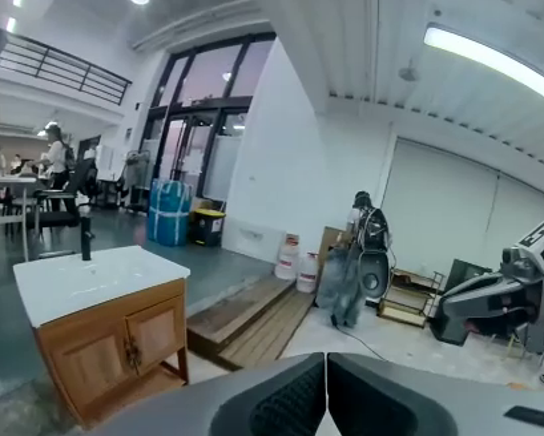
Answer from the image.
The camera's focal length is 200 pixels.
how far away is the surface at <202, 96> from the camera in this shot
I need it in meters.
4.512 m

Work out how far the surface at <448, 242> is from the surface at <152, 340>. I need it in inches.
132.0 in

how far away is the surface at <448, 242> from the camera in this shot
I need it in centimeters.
215.4 cm

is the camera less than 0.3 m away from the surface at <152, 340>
nope

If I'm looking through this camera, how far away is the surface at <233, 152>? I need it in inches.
158.1 in

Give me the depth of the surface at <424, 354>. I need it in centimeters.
134.0 cm

